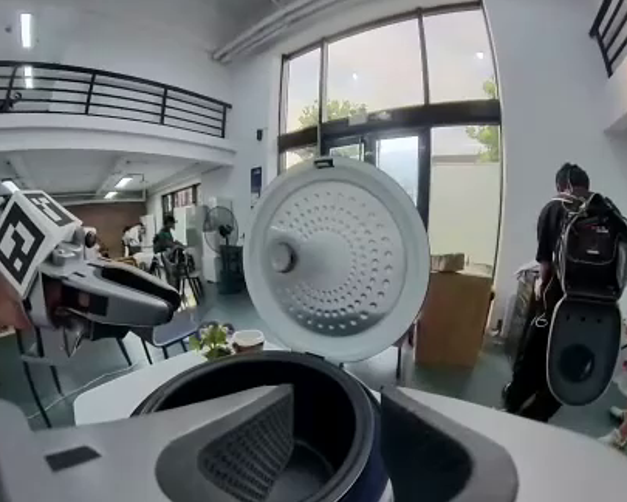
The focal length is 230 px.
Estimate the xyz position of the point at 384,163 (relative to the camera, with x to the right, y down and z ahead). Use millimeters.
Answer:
(965, -1229, 3075)

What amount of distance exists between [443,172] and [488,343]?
2.080m

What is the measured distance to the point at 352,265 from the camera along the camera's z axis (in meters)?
0.280

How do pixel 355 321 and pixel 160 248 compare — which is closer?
pixel 355 321

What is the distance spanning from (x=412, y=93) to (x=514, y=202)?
76.34 inches

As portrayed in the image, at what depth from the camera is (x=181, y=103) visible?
361.3cm

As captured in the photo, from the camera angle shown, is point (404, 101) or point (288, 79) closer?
point (404, 101)

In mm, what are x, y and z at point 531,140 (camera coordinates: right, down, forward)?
(2253, -1245, 1762)

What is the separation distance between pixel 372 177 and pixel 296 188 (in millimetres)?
107

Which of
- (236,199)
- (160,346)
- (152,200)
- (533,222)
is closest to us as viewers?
(160,346)

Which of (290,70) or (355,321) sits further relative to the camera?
(290,70)

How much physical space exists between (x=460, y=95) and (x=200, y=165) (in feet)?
15.830

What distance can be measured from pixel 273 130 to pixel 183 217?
109.87 inches

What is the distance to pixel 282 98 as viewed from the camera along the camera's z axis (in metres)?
3.983

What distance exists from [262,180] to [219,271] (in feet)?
6.078

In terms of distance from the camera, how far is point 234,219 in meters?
4.401

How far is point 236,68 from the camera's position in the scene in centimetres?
423.1

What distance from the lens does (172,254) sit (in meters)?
3.079

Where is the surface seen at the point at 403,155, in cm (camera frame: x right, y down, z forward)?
(117.8, -130.1, 291.2)

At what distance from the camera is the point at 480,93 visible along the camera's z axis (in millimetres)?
2192

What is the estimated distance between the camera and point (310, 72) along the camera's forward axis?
11.925 feet

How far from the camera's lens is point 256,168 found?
4.079 meters

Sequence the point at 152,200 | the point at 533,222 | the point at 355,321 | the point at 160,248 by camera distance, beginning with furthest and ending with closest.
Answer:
the point at 152,200, the point at 160,248, the point at 533,222, the point at 355,321
